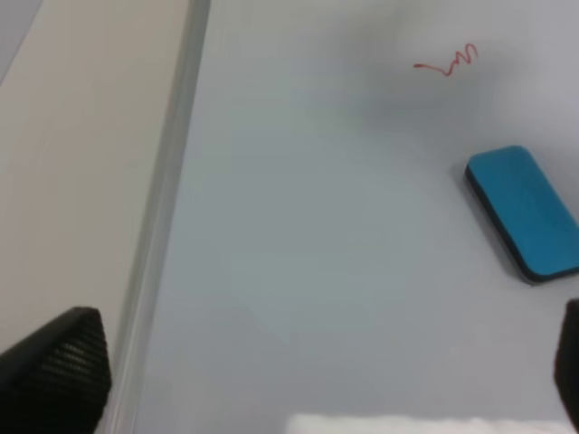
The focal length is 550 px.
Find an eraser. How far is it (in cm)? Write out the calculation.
Location: (526, 210)
Edge pixels: (497, 231), (558, 195)
Size in pixels = sqrt((558 - 497)^2 + (231 - 195)^2) = 71 px
Physical size: about 5.1 cm
Depth = focal length * physical size / size in pixels = 550 * 5.1 / 71 = 39.5 cm
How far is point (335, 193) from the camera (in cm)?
42.3
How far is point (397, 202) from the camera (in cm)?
41.7
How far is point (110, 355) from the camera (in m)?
0.349
